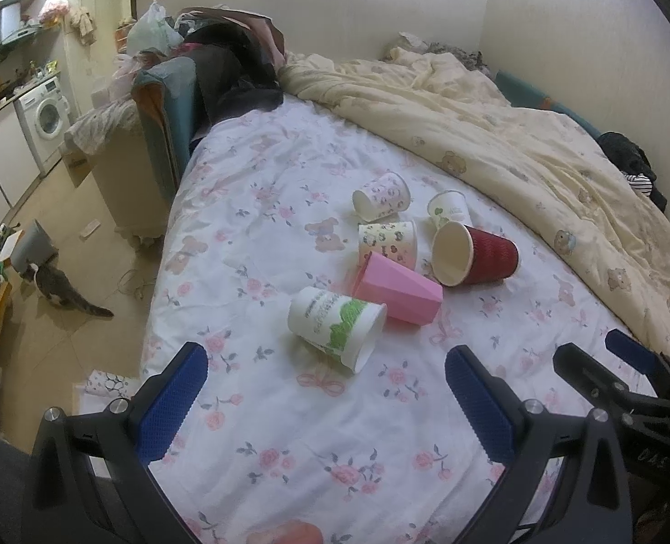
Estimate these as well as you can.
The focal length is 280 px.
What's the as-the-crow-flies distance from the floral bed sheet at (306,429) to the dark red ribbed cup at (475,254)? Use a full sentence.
The floral bed sheet at (306,429) and the dark red ribbed cup at (475,254) are 10.6in apart.
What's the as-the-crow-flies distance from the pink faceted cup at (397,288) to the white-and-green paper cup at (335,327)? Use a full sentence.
The pink faceted cup at (397,288) and the white-and-green paper cup at (335,327) are 3.3in apart.
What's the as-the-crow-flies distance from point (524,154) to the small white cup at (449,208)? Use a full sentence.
Point (524,154) and the small white cup at (449,208) are 16.7in apart.
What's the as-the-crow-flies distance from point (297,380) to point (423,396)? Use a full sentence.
Point (297,380) and point (423,396) are 5.2in apart.
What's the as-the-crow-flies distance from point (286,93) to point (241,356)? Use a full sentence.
Point (286,93) and point (241,356) are 35.7in apart.
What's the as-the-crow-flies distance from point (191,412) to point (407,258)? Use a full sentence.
Point (191,412) and point (407,258) are 11.4in apart.
